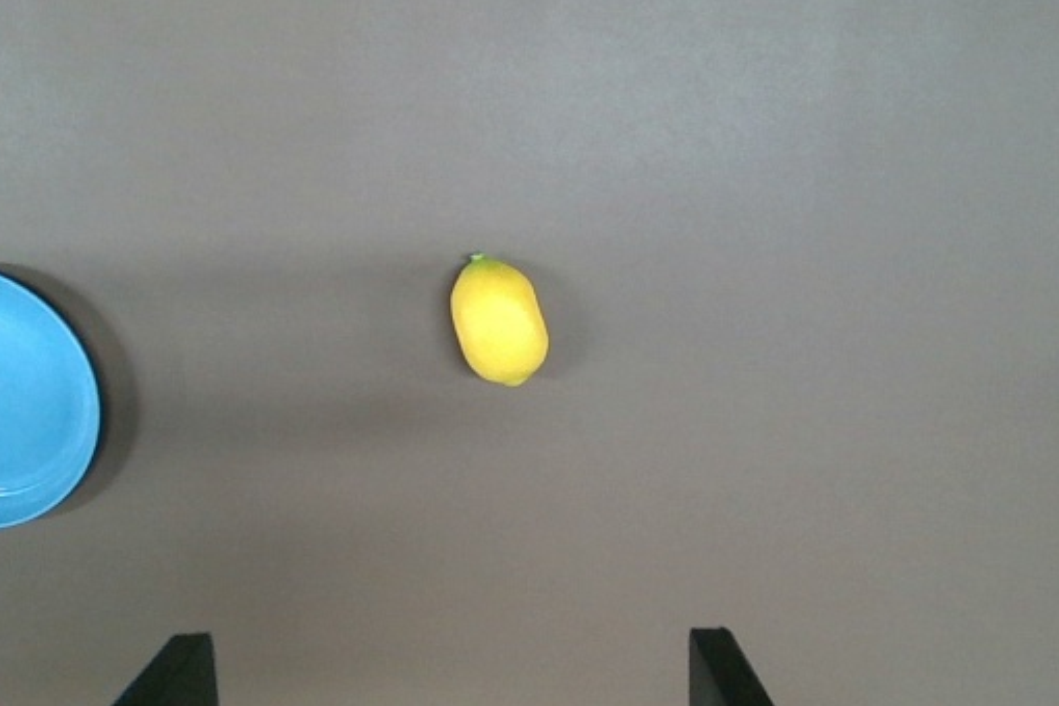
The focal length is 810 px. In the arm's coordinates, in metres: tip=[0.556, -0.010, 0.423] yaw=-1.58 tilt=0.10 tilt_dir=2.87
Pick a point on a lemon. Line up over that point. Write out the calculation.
Lemon: at (495, 304)
Going straight down, the gripper lands at: (498, 321)
Error right in the picture ≈ -0.002 m
Error up in the picture ≈ 0.011 m
Picture right, in the arm's axes = (cos(yaw), sin(yaw)) = (cos(-1.58), sin(-1.58)) = (-0.009, -1.000)
Picture up, in the arm's axes = (-sin(yaw), cos(yaw)) = (1.000, -0.009)
Move = error right * picture right + error up * picture up = -0.002 * (-0.009, -1.000) + 0.011 * (1.000, -0.009) = (0.011, 0.002) m
New position = tip + move = (0.556, -0.010) + (0.011, 0.002) = (0.567, -0.008) m
Distance to move = sqrt(0.011^2 + 0.002^2) = 0.011 m
Lined up before moving (within 0.02 m)? 0.011 < 0.02, so yes
